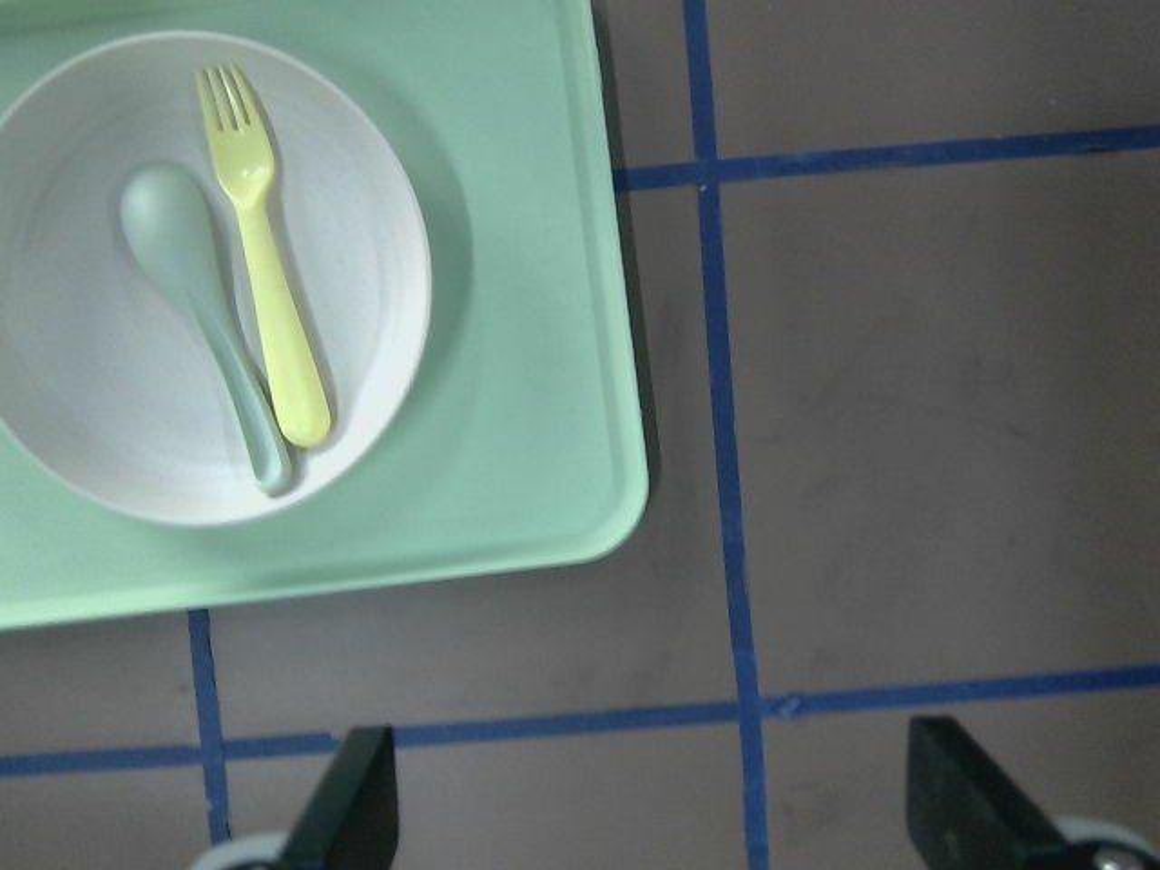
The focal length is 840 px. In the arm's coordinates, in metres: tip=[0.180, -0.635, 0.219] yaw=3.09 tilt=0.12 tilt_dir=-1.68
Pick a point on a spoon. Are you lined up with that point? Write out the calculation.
Spoon: at (167, 222)
Where the gripper would land: (613, 574)
Error right in the picture ≈ -0.182 m
Error up in the picture ≈ 0.155 m
Picture right, in the arm's axes = (cos(yaw), sin(yaw)) = (cos(3.09), sin(3.09)) = (-0.999, 0.052)
Picture up, in the arm's axes = (-sin(yaw), cos(yaw)) = (-0.052, -0.999)
Move = error right × picture right + error up × picture up = -0.182 × (-0.999, 0.052) + 0.155 × (-0.052, -0.999) = (0.174, -0.164) m
Goal = tip + move = (0.180, -0.635) + (0.174, -0.164) = (0.354, -0.799) m
Length of the move = √(0.174² + (-0.164)²) = 0.239 m
Lined up (within 0.02 m)? 0.239 ≥ 0.02, so no
